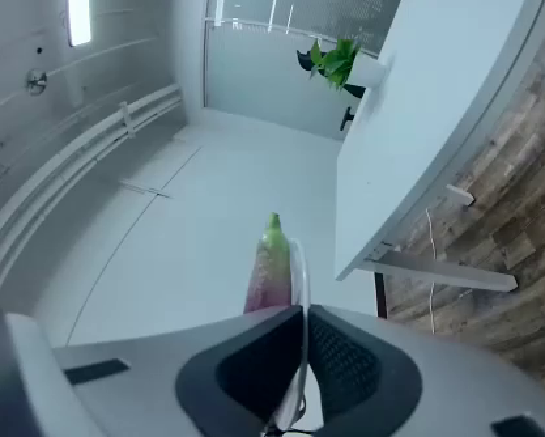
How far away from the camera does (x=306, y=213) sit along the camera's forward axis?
6.162 feet

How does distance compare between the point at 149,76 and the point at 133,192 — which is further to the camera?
the point at 149,76

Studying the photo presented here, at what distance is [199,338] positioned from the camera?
0.07 metres

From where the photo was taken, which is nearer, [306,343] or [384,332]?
[384,332]

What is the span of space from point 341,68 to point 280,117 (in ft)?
7.12

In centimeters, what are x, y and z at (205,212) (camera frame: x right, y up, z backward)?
(-61.9, 5.3, -182.9)

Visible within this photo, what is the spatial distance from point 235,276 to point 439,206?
1.50 meters

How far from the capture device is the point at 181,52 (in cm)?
203.3

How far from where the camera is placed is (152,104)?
222.9 cm

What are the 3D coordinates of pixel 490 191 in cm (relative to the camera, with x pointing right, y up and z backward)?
(102.1, 12.6, -58.6)

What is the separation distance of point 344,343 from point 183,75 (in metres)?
3.20

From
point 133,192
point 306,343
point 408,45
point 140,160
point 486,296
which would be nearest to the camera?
point 306,343

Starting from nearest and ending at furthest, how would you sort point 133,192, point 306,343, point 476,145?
point 306,343, point 476,145, point 133,192

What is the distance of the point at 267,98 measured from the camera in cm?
226.9

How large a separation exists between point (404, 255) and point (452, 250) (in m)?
0.72

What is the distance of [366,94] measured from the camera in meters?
0.61

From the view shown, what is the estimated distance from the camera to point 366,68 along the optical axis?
434 millimetres

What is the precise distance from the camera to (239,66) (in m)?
2.03

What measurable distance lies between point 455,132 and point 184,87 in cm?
317.6

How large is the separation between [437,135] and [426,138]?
0.083 feet

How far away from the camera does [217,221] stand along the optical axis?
69.77 inches

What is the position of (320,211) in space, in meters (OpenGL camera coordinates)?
(0.476, 0.071, -1.909)

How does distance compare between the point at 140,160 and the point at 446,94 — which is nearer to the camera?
the point at 446,94
